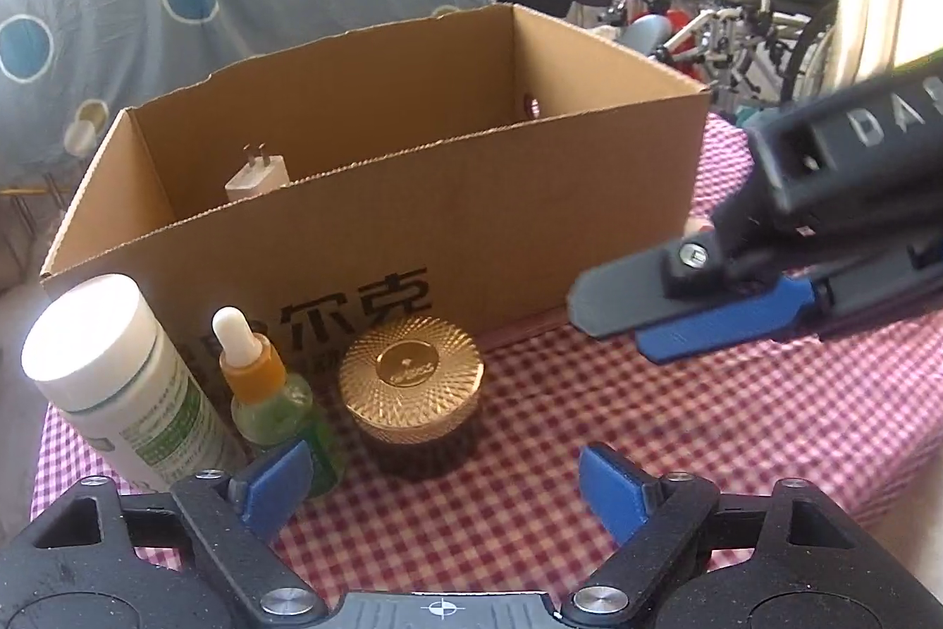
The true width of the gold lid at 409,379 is 0.05 m.
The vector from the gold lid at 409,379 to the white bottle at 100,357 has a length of 0.11 m.
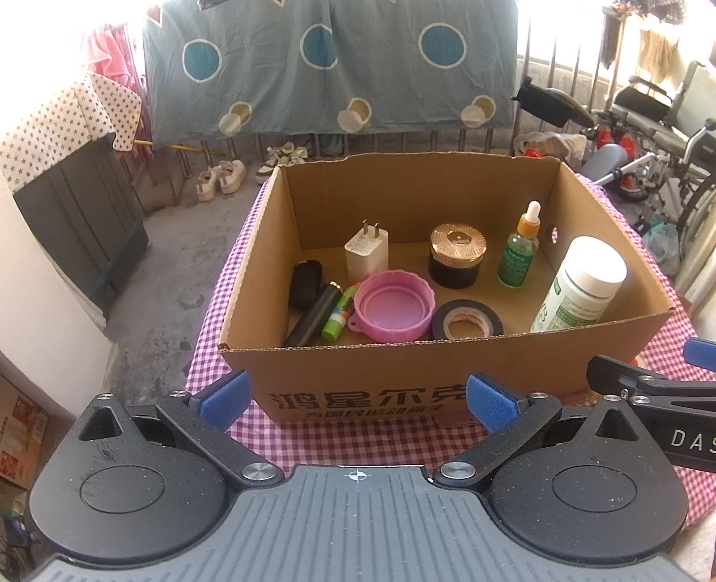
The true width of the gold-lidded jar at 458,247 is 0.05 m.
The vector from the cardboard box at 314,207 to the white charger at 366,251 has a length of 0.08 m.
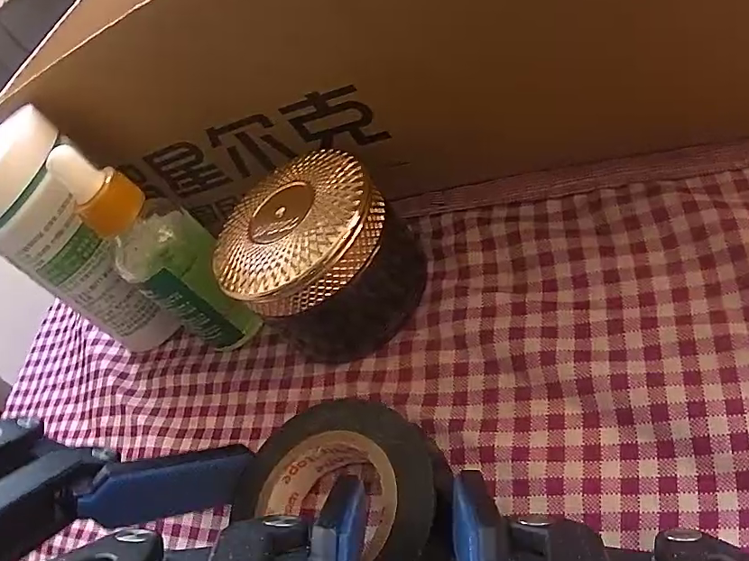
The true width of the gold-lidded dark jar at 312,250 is 0.05 m.
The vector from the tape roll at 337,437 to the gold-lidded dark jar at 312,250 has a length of 0.05 m.
